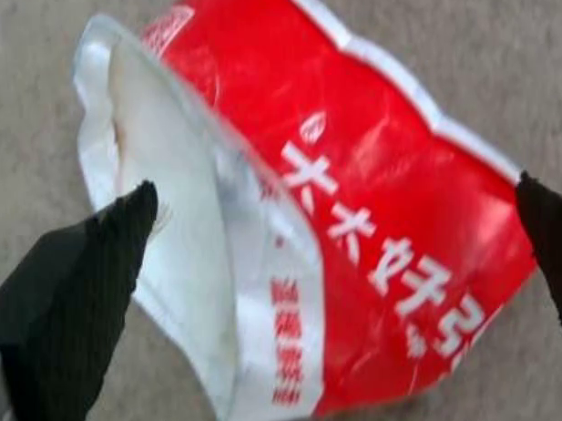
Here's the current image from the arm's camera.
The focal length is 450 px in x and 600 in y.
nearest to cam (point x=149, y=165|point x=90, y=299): Point x=90, y=299.
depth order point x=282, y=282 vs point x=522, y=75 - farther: Point x=522, y=75.
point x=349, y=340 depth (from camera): 12.9 cm.
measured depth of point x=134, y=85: 14.0 cm.
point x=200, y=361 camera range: 13.8 cm.
